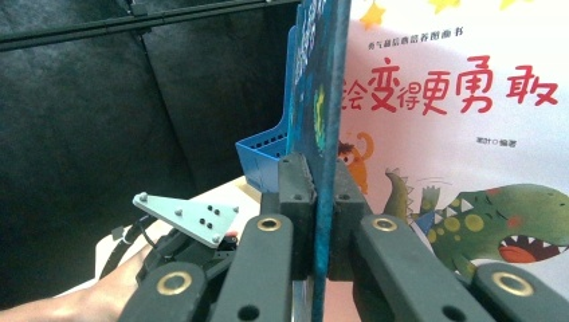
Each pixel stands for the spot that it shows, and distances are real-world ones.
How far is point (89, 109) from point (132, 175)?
0.278 metres

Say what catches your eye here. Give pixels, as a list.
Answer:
- picture book (458, 134)

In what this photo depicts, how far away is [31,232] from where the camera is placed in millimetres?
989

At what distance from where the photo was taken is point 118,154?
108.3 cm

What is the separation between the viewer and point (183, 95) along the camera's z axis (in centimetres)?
117.4

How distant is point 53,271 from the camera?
105.9 centimetres

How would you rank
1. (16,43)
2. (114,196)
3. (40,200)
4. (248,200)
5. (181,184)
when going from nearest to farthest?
(248,200)
(16,43)
(40,200)
(114,196)
(181,184)

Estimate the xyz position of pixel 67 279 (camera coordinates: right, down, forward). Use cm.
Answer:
(-81.9, 45.2, 109.6)

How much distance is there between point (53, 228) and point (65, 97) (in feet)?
1.516

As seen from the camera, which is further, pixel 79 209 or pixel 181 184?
pixel 181 184

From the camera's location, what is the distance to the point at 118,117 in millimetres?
1060

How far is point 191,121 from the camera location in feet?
3.979

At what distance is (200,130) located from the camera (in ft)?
4.072

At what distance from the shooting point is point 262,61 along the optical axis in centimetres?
127.5

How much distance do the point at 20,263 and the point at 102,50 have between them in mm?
789

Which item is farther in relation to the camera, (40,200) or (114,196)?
(114,196)

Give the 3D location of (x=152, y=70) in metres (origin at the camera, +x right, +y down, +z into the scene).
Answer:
(-0.498, -0.341, 1.099)

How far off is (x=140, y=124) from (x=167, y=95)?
150mm
